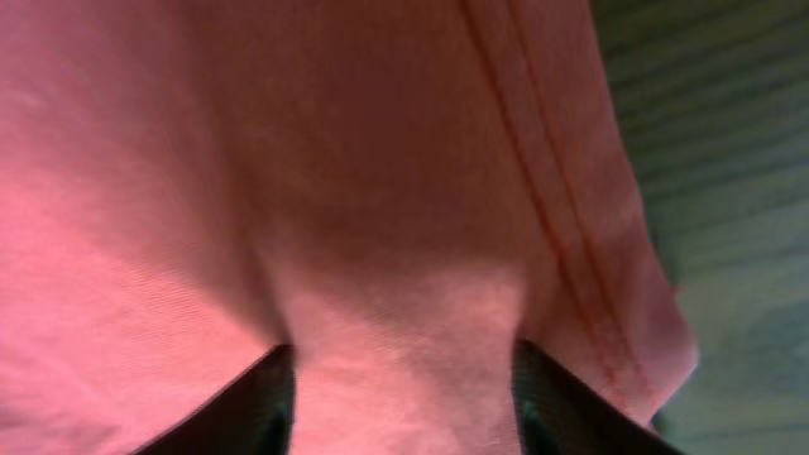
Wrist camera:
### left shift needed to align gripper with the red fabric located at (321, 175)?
yep

